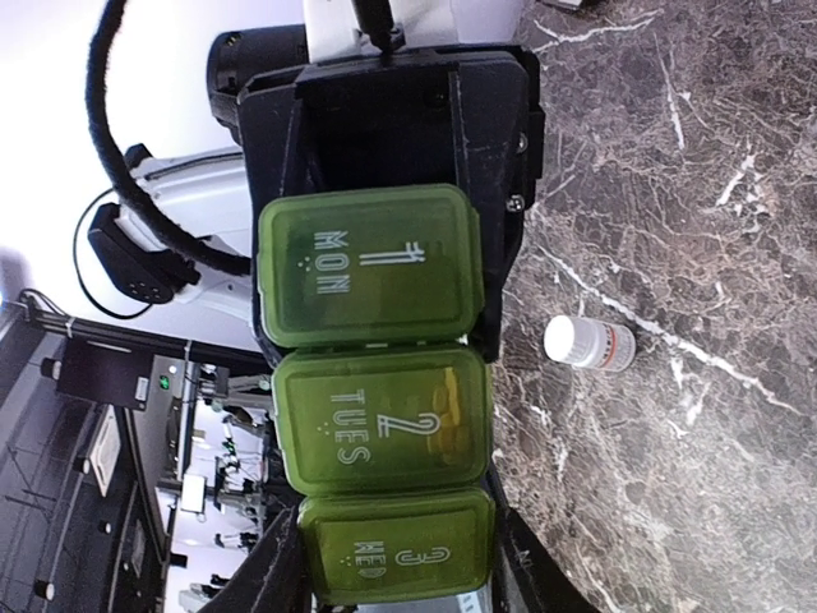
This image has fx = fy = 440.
To move the white bottle seen at x=580, y=341 to the centre of the picture, should it be slid right or left?
Answer: left
Moving the white bottle seen at x=580, y=341 away from the photo's centre by pulling: which side is the puller on, left or right?
Answer: right
